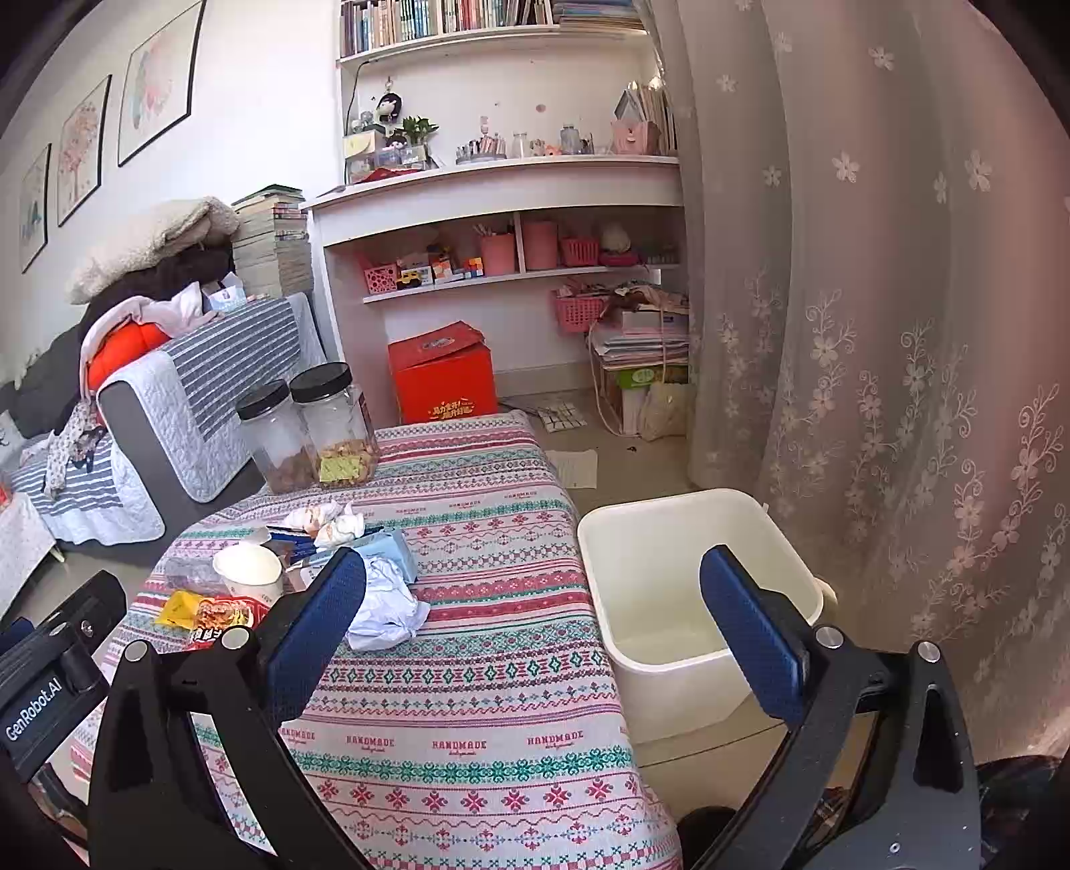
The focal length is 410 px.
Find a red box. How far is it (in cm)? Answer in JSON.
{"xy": [443, 373], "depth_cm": 99.9}
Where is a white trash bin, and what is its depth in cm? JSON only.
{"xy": [681, 680], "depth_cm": 29.0}
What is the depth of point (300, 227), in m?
1.023
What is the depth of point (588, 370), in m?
1.431
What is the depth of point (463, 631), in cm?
33.5
